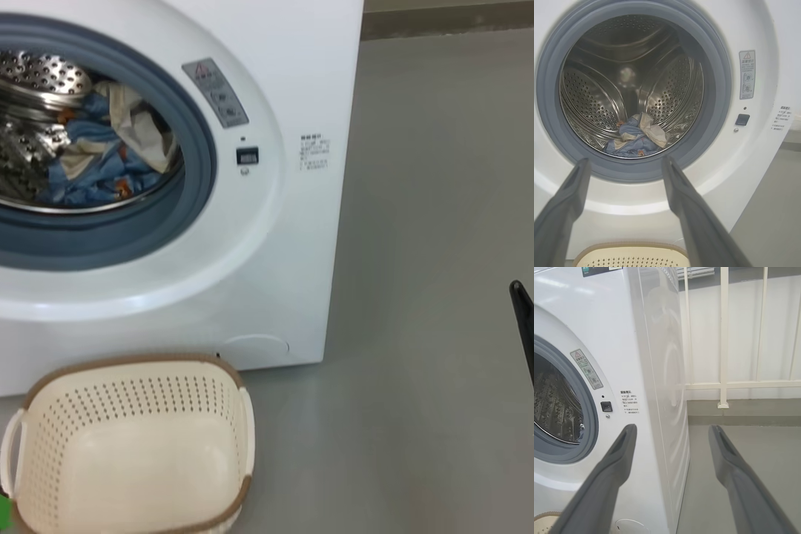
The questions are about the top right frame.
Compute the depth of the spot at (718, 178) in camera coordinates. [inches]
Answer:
16.2
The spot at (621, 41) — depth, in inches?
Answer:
22.0
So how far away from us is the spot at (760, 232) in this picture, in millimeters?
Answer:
726
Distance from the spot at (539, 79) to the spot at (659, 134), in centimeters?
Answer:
32.0
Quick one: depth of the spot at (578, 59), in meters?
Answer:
0.559
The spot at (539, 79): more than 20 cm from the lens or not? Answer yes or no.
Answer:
Yes
